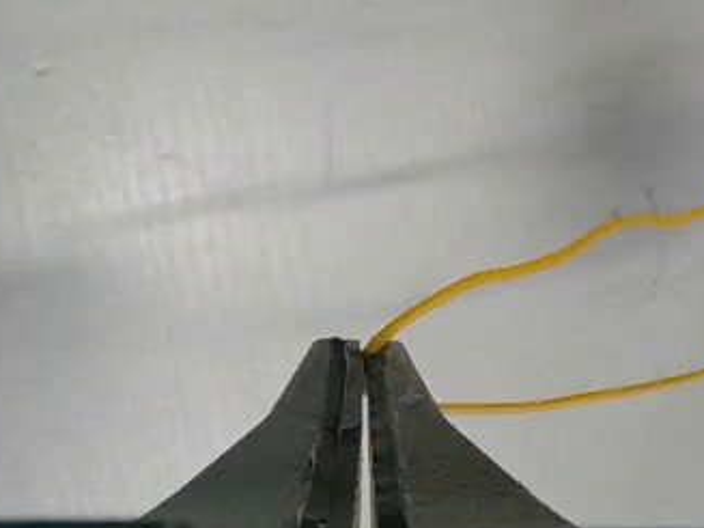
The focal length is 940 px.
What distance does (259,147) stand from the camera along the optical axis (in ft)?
0.837

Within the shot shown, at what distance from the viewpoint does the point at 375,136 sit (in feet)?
0.886

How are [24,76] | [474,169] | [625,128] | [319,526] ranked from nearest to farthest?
[319,526] → [24,76] → [474,169] → [625,128]

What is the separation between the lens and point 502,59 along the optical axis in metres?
0.287

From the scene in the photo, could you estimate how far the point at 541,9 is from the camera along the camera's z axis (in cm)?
29.2

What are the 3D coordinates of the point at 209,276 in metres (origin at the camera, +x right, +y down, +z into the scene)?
(-0.039, 0.003, 0.251)

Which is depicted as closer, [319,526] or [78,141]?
[319,526]

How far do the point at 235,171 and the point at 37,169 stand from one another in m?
0.051

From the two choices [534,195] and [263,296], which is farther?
[534,195]

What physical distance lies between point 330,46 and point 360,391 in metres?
0.166

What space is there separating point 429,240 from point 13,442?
5.07 inches

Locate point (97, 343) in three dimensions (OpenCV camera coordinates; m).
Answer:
(-0.066, 0.020, 0.240)

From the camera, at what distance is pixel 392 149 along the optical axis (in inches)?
10.74

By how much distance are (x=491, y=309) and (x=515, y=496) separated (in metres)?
0.212

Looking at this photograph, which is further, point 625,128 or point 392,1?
point 625,128

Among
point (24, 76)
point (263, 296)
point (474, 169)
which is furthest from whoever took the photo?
point (474, 169)

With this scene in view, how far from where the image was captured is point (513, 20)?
0.945ft

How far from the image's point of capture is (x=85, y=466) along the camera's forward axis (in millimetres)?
241

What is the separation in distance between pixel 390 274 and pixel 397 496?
0.636ft

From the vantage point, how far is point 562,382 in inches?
12.02

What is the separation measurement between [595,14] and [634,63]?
23 millimetres

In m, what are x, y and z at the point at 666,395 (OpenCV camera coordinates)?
(0.111, 0.047, 0.326)

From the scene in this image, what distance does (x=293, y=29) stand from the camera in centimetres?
25.7
